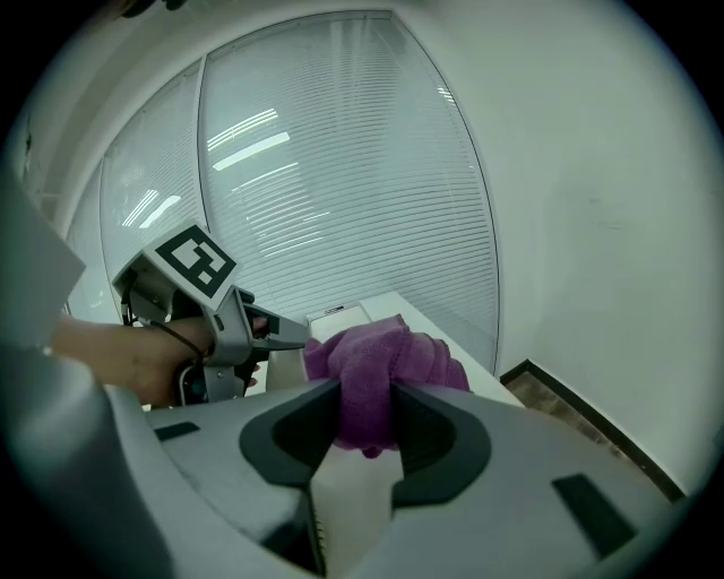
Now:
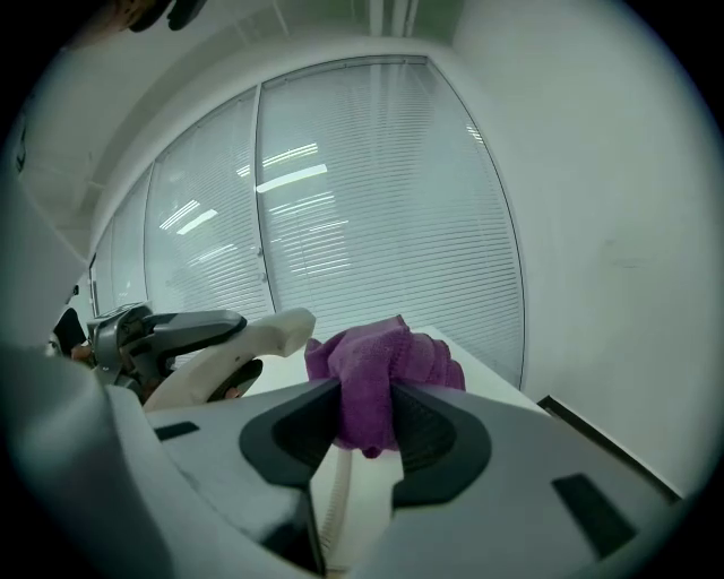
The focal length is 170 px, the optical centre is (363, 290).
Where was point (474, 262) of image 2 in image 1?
[450, 228]
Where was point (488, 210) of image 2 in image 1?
[464, 172]
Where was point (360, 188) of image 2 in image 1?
[322, 154]
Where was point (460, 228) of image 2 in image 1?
[434, 192]
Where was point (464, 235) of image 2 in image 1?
[438, 199]
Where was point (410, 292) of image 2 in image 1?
[380, 261]
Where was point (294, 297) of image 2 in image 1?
[261, 276]
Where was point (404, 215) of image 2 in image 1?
[370, 179]
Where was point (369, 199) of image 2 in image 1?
[332, 165]
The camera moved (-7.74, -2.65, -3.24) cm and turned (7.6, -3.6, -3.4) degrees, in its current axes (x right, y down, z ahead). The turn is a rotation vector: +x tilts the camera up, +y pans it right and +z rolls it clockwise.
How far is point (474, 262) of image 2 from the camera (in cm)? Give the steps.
In image 1: (450, 228)
Lens distortion: too large to triangulate
Depth ~ 64.5 cm
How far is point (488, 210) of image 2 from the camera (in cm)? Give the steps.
In image 1: (464, 172)
Lens distortion: too large to triangulate
Depth ~ 62.4 cm
